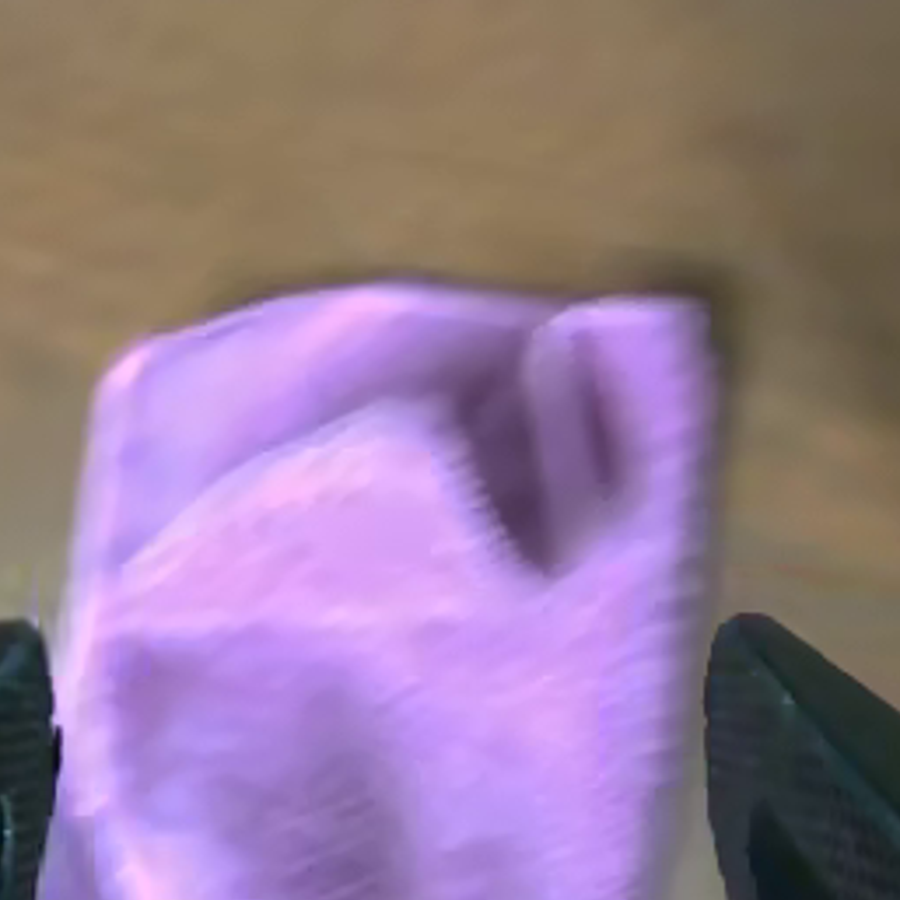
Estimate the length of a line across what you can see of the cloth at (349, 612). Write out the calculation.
Actual span ≈ 14.4 cm
Edges: (68, 597), (694, 631)
Span in pixels = √((694 - 68)² + (631 - 597)²) = 627 px
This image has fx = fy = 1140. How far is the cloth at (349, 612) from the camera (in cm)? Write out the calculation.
Depth = focal length · actual span / span in pixels = 1140 · 14.4 / 627 = 26.2 cm
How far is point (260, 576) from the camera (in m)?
0.256
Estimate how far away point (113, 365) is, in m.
0.296
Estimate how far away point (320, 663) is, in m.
0.253
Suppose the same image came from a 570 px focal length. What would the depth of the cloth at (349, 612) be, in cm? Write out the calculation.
Depth = focal length · actual span / span in pixels = 570 · 14.4 / 627 = 13.1 cm
